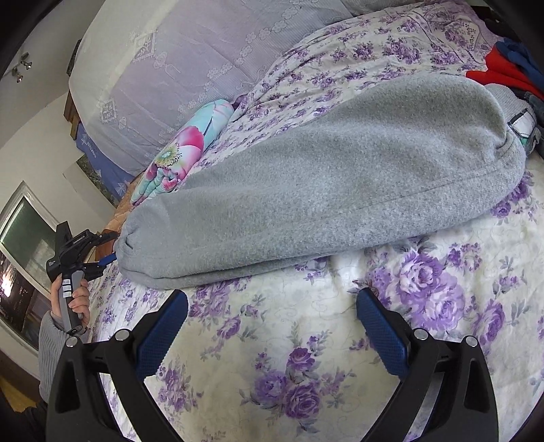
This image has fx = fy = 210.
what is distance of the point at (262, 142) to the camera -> 240 mm
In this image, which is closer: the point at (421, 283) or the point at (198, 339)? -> The point at (421, 283)
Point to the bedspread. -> (340, 340)
